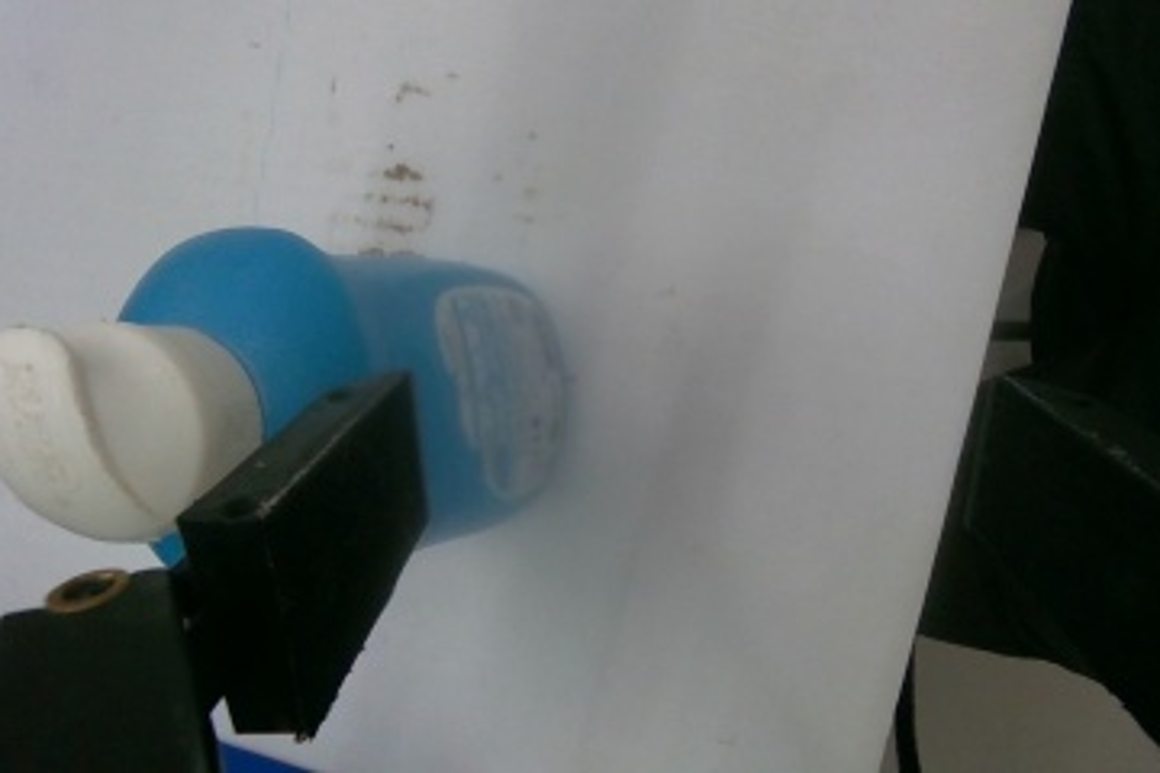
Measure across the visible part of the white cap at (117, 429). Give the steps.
Actual size ~ 3.1 cm
Endpoints: (117, 323), (117, 539)
Apparent size = 539 - 323 = 216 px
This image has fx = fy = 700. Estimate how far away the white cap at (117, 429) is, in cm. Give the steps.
Distance from the camera = focal length * actual size / apparent size = 700 * 3.1 / 216 = 10.0 cm
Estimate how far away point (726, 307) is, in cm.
27.2
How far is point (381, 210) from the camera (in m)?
0.29
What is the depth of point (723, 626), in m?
0.28
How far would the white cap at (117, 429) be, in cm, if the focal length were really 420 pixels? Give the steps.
Distance from the camera = focal length * actual size / apparent size = 420 * 3.1 / 216 = 6.0 cm
